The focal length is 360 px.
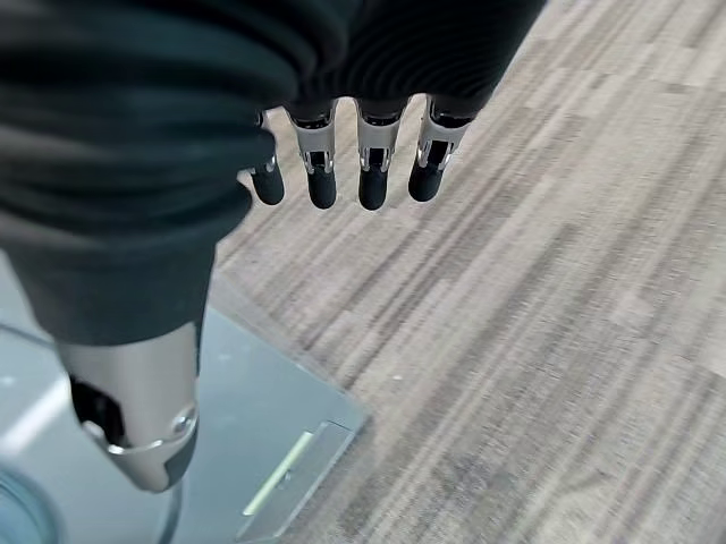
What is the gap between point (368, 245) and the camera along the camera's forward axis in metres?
0.617

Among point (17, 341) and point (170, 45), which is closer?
point (170, 45)

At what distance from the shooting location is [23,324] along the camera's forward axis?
166 millimetres

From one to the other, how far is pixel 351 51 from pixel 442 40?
0.062ft

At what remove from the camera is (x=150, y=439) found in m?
0.070

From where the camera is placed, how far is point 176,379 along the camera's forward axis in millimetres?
66

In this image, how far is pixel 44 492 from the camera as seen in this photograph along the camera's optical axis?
0.671 feet

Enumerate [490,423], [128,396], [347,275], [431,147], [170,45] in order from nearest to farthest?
[170,45] < [128,396] < [431,147] < [490,423] < [347,275]

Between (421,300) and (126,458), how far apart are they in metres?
0.480

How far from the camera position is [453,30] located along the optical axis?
2.73 inches

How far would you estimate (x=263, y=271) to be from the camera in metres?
0.672

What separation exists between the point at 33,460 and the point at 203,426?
9.5 cm

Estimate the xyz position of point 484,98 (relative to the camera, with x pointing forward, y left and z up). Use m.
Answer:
(0.094, -0.037, 0.050)

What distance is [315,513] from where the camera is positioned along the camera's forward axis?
43.3cm

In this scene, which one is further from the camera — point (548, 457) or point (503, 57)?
point (548, 457)

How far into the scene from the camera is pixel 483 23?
0.069 meters

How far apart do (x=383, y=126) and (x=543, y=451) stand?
0.399 meters

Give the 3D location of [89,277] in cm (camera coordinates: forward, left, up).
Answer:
(5.0, 3.6, 0.2)

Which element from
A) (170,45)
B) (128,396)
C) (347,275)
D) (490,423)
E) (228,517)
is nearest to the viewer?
(170,45)

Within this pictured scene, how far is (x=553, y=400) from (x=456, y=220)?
0.298 meters

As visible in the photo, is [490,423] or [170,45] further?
[490,423]

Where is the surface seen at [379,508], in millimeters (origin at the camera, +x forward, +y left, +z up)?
(413, -40, -254)

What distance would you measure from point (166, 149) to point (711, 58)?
2.866ft
